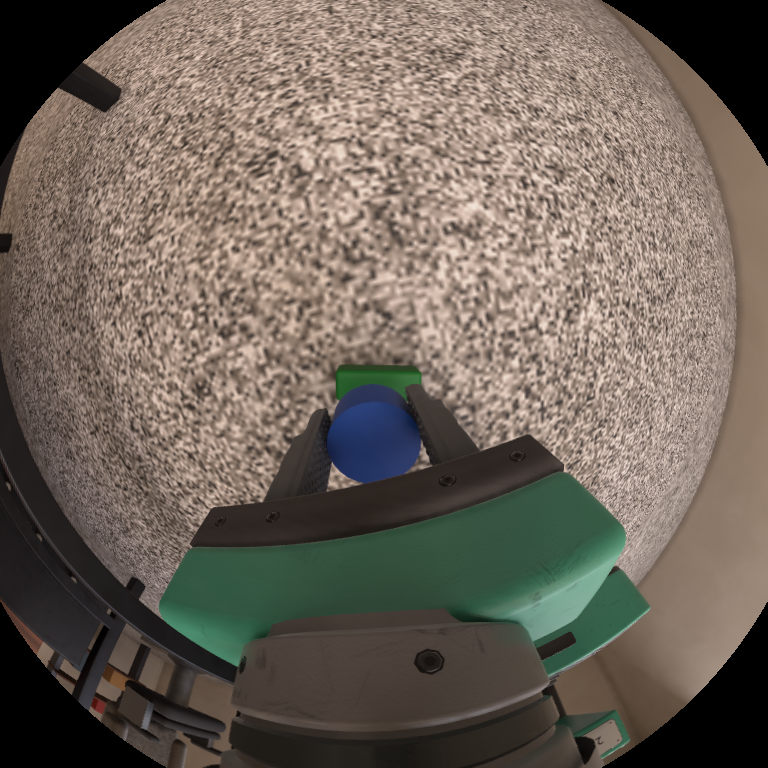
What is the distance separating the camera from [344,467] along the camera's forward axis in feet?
0.512

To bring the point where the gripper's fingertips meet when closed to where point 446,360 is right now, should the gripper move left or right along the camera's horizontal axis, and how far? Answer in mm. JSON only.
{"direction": "right", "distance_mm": 75}

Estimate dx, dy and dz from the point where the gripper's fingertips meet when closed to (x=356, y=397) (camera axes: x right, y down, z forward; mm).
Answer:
(-7, -12, -26)

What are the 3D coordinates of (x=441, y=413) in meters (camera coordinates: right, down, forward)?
(0.028, 0.014, 0.126)

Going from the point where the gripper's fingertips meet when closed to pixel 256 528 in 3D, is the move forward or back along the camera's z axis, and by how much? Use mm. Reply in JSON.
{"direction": "back", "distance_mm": 123}

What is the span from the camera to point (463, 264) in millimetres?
243

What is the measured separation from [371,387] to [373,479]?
0.059m

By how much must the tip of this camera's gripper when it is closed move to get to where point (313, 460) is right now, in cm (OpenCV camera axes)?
(-2.4, 1.7, -6.2)

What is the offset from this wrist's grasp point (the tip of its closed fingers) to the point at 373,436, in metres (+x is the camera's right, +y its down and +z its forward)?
(0.004, 0.010, -0.033)

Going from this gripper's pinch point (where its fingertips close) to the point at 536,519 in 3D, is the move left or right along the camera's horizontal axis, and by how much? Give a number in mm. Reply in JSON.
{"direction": "right", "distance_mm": 41}

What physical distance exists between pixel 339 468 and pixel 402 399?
0.060 m

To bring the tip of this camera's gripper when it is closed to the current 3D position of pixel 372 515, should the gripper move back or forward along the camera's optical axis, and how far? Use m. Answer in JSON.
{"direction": "back", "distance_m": 0.125}

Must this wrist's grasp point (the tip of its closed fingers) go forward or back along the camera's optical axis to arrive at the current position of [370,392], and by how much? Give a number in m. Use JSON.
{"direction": "back", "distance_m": 0.023}

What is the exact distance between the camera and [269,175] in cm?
19.9

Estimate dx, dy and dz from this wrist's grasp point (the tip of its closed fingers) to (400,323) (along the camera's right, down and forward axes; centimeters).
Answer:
(2.6, -7.9, 7.2)

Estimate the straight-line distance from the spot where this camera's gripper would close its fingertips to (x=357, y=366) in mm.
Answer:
80

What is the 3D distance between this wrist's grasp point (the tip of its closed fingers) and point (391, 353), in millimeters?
97

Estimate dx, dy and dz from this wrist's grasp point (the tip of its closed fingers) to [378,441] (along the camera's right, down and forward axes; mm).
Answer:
(7, 14, -32)

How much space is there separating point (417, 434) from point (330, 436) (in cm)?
5.1

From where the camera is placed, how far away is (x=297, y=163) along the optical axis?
19.8 cm
